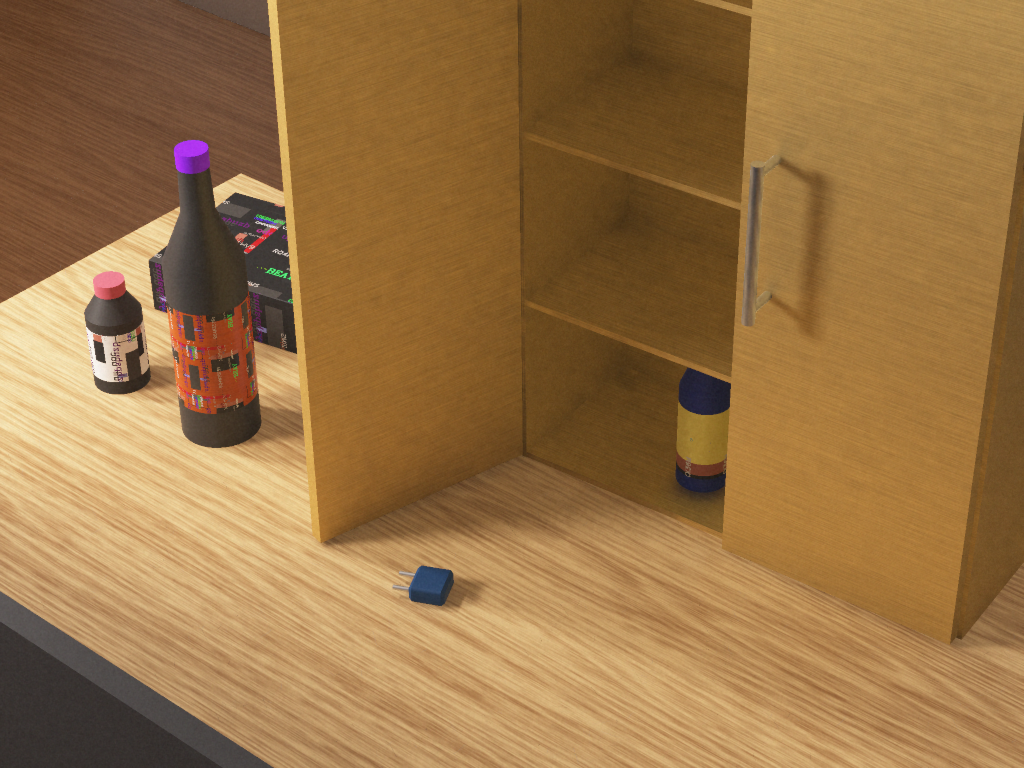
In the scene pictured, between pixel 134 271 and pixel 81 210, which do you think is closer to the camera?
pixel 134 271

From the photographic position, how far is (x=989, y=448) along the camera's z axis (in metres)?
1.710

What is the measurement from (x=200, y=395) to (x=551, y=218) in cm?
37.3

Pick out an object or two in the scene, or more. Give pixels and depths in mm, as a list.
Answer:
- bottle (702, 431): 1942 mm

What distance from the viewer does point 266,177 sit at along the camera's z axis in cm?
377.0

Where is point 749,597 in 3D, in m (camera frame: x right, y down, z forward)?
(0.204, 0.184, 1.872)

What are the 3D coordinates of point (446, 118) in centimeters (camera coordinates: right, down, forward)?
(-5.4, -21.8, 178.5)

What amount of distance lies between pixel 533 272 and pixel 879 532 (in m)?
0.385

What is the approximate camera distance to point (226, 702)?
177.4cm

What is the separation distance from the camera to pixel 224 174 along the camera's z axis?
378.0 centimetres

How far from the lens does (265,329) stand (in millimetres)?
2186

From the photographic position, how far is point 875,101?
159.5 centimetres

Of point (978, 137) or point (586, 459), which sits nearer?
point (978, 137)

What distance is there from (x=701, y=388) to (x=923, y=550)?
25.6cm

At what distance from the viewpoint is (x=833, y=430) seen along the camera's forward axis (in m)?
1.776

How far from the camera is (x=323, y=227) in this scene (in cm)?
176.3

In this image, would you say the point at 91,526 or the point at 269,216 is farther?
the point at 269,216

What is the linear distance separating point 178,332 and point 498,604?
1.302 feet
